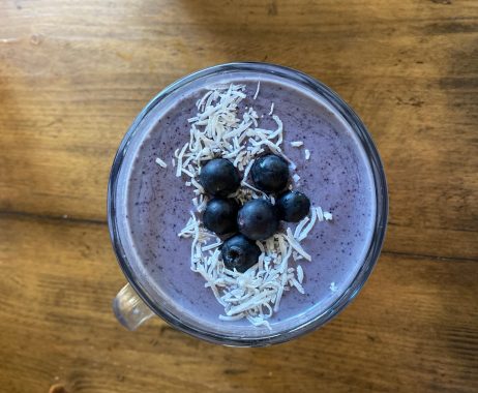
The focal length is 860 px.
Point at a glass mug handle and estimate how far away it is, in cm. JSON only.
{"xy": [130, 308], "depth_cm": 33.6}
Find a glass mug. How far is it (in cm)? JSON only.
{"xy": [151, 301], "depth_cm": 31.9}
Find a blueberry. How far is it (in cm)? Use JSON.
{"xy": [219, 177], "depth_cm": 29.3}
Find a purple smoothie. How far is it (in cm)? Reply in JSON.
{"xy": [173, 205], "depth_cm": 30.9}
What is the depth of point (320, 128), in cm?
30.9
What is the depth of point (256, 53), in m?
0.35
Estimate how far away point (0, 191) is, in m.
0.37
